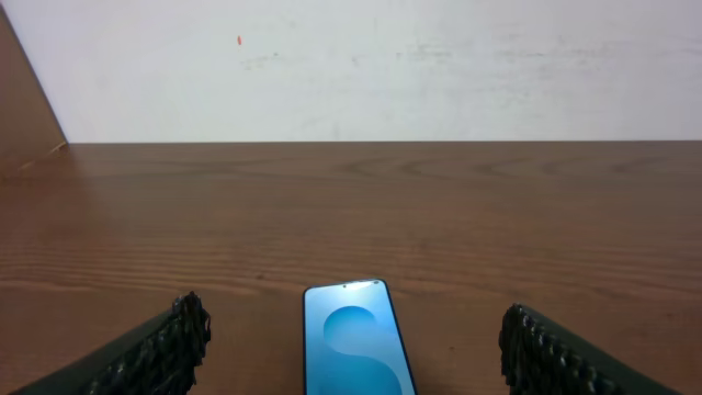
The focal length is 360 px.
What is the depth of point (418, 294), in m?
0.319
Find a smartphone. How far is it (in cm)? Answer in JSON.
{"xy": [357, 363], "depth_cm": 25.4}
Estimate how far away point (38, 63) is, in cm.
57.6
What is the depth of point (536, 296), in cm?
31.3
